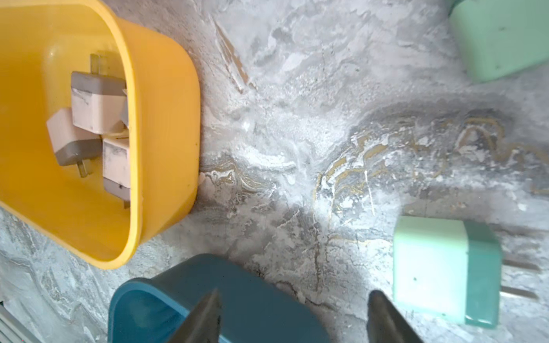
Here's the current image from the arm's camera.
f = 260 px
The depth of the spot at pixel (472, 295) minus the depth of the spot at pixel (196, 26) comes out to -8 cm.
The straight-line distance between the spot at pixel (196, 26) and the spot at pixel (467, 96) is 18 cm.
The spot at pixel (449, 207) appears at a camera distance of 13 cm.
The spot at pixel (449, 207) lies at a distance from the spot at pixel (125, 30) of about 20 cm.
